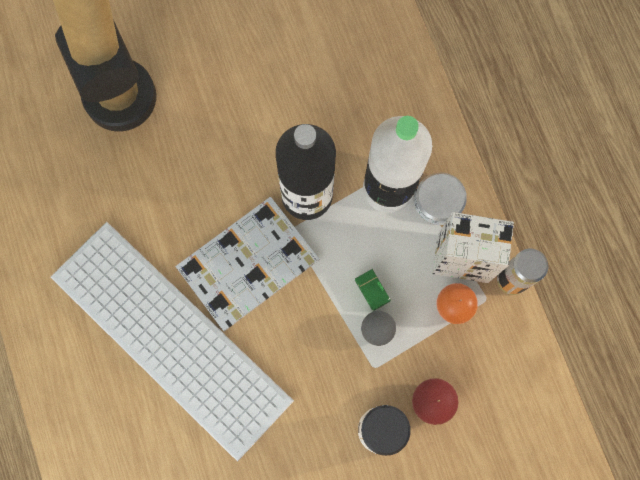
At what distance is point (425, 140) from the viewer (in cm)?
122.9

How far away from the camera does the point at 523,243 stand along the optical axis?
86.35 inches

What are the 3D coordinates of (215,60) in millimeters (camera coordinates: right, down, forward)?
(-185, -318, 1529)

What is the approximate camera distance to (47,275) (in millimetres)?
1445

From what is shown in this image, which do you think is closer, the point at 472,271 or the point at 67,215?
the point at 472,271

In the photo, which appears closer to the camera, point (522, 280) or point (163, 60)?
point (522, 280)

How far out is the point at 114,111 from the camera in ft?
4.82

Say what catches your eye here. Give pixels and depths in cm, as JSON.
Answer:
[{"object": "can", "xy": [384, 430], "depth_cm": 128.7}, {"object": "book", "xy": [247, 263], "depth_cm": 144.0}]

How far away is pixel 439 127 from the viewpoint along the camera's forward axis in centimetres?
150.5

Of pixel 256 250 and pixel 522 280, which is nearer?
pixel 522 280

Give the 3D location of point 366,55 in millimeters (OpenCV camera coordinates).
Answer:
(83, -328, 1533)

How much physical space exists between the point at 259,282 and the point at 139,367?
0.24m

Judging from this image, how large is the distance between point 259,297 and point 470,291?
34.5cm

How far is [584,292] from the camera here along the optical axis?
2167 millimetres

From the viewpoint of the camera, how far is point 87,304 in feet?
4.65

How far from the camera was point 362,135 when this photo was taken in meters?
1.50

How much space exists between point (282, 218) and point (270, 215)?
0.02 m

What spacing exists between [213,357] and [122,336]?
0.504 feet
